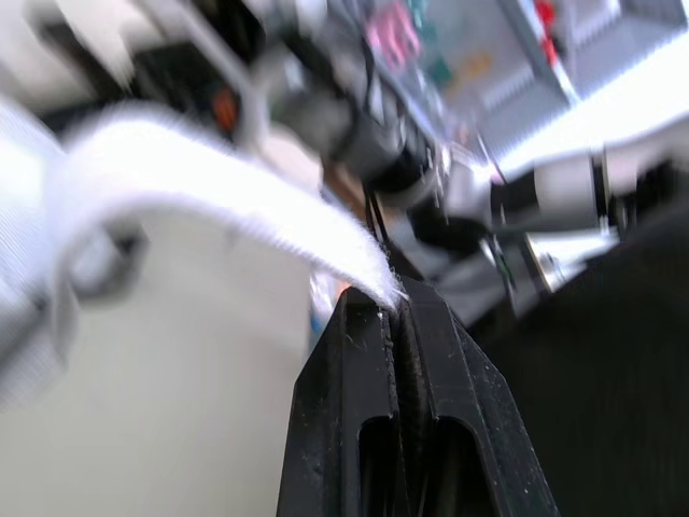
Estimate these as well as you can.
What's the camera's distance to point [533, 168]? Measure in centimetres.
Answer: 34
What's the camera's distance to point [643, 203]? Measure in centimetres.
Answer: 29
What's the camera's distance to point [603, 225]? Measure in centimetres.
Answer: 31
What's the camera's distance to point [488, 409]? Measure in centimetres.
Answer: 6
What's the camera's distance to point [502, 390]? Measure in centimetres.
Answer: 6
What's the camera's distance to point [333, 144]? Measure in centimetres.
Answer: 29
